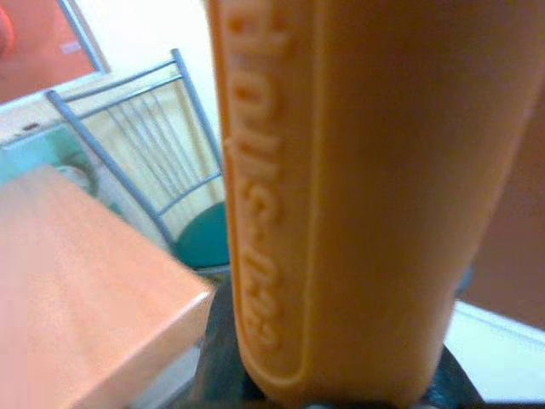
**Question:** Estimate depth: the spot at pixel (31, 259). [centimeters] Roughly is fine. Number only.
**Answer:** 32

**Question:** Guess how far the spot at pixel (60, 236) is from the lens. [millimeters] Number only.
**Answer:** 347

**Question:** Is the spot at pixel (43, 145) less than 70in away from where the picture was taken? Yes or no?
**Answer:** Yes.

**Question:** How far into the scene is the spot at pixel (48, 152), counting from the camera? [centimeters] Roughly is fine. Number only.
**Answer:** 81

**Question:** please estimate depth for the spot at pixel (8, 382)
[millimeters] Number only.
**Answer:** 182

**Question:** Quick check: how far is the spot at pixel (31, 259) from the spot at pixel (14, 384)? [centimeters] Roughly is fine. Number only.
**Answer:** 18

